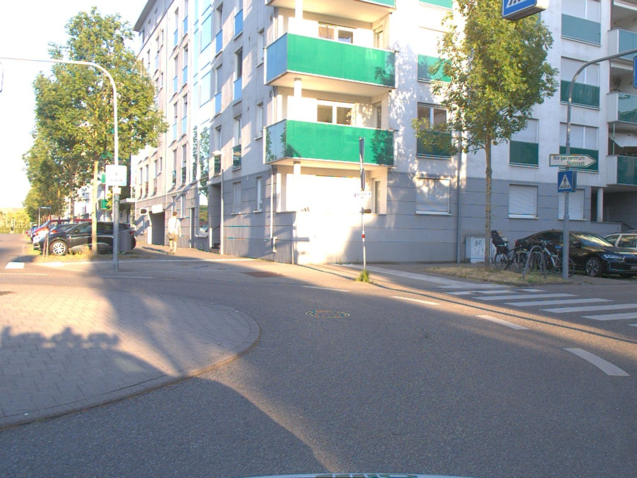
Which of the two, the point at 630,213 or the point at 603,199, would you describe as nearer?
the point at 603,199

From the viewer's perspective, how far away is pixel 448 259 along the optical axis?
25789 millimetres

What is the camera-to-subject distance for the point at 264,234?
25.3 metres

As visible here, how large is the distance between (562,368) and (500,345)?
4.45ft

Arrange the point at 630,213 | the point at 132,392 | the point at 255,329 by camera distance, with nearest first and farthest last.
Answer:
the point at 132,392 < the point at 255,329 < the point at 630,213

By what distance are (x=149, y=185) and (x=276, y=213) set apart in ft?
91.2

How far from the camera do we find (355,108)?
2544cm

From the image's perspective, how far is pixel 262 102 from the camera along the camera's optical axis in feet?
84.1

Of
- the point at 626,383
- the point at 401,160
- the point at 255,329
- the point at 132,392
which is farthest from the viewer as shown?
the point at 401,160

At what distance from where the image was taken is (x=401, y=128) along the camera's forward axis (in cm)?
2466

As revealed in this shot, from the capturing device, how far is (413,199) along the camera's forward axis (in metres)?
24.9

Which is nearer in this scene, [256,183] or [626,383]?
[626,383]

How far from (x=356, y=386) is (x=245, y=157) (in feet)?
72.0

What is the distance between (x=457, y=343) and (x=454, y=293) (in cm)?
713

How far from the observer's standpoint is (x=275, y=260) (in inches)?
952

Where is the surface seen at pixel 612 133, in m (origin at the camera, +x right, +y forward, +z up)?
(15.00, 32.48, 5.14)

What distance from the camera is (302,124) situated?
24400mm

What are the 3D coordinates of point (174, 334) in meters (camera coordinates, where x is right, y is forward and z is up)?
(-2.04, 9.17, -1.29)

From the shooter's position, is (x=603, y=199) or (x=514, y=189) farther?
(x=603, y=199)

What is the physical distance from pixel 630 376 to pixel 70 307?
9.11 metres

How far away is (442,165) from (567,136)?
7414 millimetres

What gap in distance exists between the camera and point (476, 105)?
18.2 metres

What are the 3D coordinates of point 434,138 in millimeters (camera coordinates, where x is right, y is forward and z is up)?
(4607, 25433, 3790)
